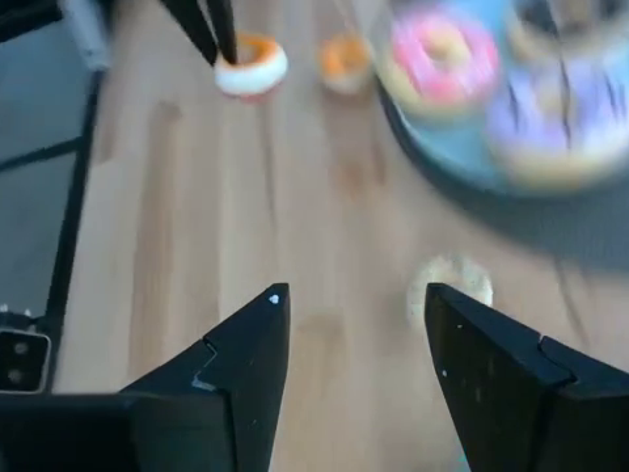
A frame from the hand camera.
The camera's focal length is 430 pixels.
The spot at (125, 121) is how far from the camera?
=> 41.7 cm
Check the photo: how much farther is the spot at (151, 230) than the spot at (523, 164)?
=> 11.8 cm
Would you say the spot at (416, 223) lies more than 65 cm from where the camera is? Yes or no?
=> no
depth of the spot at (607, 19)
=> 25.9 cm
